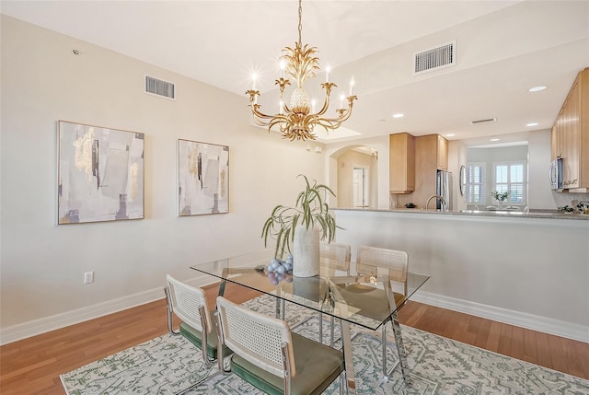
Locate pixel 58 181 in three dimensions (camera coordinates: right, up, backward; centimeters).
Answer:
(-230, 15, -268)

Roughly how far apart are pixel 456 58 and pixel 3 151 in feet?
13.6

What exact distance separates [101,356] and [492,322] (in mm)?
3623

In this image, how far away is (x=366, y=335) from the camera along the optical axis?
255 cm

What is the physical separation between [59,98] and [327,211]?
9.44 feet

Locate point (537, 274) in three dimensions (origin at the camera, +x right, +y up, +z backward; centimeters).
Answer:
(236, -75, -267)

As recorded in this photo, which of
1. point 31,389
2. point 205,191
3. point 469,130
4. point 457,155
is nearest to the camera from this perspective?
point 31,389

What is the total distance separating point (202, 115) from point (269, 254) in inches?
92.6

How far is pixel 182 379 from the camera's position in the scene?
196cm

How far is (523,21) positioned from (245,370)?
3.24m

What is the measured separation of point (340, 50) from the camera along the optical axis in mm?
2967

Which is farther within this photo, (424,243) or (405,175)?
(405,175)

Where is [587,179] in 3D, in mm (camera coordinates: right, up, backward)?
(2746, 172, -2580)

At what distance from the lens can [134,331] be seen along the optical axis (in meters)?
2.67

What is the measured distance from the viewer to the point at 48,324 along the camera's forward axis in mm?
2662

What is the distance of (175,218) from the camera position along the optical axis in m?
3.63

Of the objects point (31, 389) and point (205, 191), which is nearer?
point (31, 389)

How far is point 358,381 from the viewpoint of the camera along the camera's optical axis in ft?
6.35

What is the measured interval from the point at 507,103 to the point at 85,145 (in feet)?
16.2

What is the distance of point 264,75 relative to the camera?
141 inches

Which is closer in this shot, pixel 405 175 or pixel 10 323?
pixel 10 323

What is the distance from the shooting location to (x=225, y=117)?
419cm

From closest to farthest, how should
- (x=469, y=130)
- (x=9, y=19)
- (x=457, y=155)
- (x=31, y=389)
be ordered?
(x=31, y=389)
(x=9, y=19)
(x=469, y=130)
(x=457, y=155)
